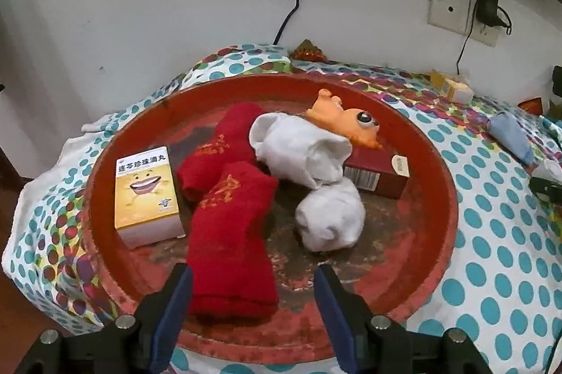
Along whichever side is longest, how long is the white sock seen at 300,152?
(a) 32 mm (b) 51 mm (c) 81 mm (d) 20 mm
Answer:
c
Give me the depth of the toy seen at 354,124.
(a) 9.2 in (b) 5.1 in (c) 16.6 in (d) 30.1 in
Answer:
a
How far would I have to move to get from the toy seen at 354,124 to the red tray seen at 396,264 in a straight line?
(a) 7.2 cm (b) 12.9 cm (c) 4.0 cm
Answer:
b
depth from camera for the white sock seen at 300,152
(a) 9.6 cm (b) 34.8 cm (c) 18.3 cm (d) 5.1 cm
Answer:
c
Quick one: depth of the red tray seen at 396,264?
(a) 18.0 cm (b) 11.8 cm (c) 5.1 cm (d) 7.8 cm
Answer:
a
